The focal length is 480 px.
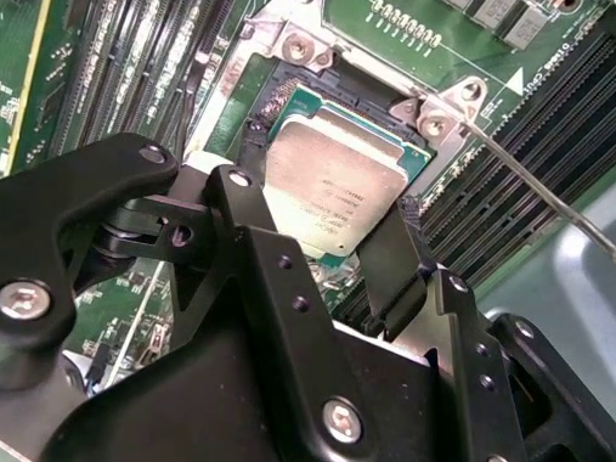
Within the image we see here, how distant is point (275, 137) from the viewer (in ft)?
0.450

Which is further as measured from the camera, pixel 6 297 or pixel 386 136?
pixel 386 136

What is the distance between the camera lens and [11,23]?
12.8 centimetres

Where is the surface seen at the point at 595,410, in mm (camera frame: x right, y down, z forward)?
(58, 36, 101)

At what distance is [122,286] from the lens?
0.636ft

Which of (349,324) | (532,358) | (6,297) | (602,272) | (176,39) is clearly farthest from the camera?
(349,324)

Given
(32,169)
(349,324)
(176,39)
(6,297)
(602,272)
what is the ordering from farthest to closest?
(349,324) → (602,272) → (176,39) → (32,169) → (6,297)

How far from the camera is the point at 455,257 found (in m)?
0.179

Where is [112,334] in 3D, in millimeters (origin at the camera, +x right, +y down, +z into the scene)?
(-87, 46, 214)

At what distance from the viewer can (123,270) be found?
0.341ft

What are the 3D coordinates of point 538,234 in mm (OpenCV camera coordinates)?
(82, 1, 173)

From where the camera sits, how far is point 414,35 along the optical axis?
0.130 metres

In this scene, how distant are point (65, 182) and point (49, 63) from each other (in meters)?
0.046

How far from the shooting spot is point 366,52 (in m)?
0.133

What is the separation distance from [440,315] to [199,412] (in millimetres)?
64

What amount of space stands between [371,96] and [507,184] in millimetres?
55

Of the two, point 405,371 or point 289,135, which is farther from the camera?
point 289,135

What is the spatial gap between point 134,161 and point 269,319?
0.159ft

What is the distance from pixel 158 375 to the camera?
6.6 cm

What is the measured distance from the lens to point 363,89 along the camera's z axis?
141mm

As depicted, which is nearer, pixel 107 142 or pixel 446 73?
pixel 107 142

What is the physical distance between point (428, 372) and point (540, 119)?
0.299ft

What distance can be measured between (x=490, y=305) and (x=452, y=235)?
38mm
